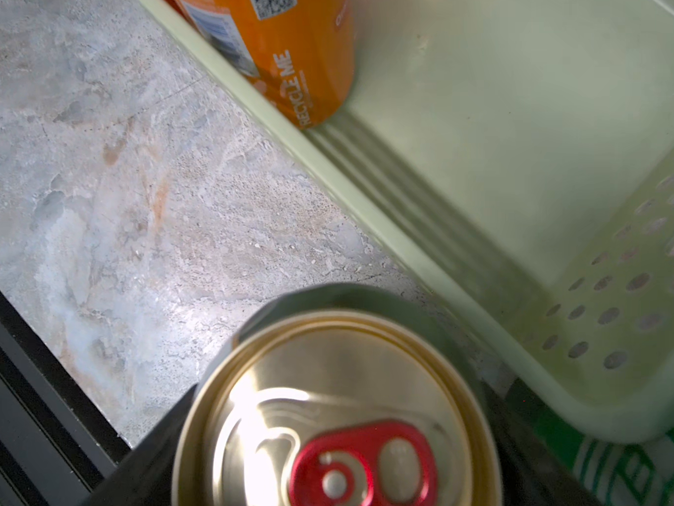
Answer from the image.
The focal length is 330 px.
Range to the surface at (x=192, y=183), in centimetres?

19.4 centimetres.

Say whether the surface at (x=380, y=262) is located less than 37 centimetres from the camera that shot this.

Yes.

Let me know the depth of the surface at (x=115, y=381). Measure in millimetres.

175 millimetres.

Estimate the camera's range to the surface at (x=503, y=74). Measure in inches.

7.6 inches.

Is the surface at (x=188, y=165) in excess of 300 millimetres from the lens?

No.

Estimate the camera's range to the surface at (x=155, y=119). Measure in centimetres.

20.4 centimetres.

